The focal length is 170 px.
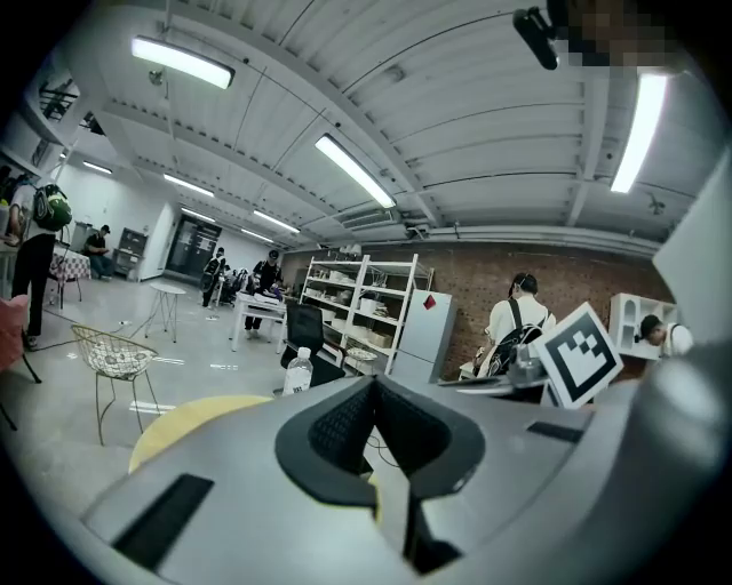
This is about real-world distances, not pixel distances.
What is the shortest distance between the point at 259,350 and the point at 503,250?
403.5 centimetres

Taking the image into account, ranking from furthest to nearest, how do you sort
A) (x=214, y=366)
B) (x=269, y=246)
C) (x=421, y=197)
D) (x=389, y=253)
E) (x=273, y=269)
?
(x=269, y=246), (x=389, y=253), (x=273, y=269), (x=421, y=197), (x=214, y=366)

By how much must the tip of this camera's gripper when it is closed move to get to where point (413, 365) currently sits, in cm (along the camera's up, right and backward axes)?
(-89.0, 56.8, -194.6)

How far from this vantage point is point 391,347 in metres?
2.219

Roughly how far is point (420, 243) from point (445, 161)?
1572 millimetres

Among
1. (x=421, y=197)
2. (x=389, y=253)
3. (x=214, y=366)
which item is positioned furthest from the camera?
(x=389, y=253)

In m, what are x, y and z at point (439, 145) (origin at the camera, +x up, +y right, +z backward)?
(1.544, 0.758, -1.432)

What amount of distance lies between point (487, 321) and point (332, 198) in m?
3.359

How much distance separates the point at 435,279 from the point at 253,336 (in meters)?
3.476

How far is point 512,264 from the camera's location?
1989 millimetres

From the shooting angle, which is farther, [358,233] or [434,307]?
[358,233]

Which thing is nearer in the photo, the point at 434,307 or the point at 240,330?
the point at 434,307

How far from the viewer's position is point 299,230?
4.233m

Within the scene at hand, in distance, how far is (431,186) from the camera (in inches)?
82.52

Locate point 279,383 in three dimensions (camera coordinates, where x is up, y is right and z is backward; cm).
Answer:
(-109.3, -104.2, -176.7)

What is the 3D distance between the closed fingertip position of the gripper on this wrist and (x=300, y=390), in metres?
0.366

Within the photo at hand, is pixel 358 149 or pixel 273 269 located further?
pixel 273 269

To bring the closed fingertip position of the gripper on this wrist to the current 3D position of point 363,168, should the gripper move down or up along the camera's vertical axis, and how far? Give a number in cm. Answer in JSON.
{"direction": "up", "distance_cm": 138.2}

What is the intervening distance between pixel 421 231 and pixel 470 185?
1.078 meters

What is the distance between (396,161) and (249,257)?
5424 millimetres

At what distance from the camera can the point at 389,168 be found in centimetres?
173.7

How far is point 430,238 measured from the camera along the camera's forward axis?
107.26 inches

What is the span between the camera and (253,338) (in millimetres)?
2782

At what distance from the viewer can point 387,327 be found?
10.033ft

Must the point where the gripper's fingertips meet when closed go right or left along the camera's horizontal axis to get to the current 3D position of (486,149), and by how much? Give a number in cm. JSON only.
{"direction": "right", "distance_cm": 119.9}

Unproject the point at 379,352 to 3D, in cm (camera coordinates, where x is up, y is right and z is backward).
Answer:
(-93.8, 16.8, -253.3)

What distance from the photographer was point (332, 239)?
5.138 meters
